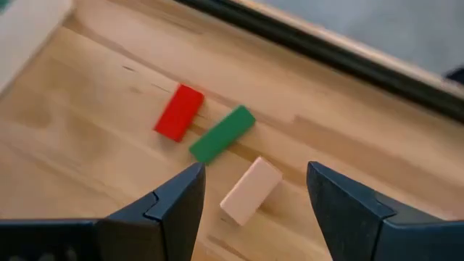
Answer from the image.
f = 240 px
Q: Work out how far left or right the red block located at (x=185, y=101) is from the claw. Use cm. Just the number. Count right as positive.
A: -6.8
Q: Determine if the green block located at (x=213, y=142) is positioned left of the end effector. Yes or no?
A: yes
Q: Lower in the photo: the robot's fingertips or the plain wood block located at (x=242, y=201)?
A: the plain wood block located at (x=242, y=201)
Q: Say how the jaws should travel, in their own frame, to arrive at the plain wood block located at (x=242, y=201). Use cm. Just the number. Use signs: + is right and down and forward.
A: [-0.6, 8.4, 8.8]
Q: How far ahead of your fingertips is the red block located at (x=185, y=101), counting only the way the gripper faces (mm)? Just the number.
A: 159
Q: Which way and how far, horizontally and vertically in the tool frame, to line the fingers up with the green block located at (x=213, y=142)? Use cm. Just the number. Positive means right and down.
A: [-3.6, 4.4]
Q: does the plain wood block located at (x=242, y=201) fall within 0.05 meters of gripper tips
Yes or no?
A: no
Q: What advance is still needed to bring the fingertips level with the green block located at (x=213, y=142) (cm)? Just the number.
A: 13.5
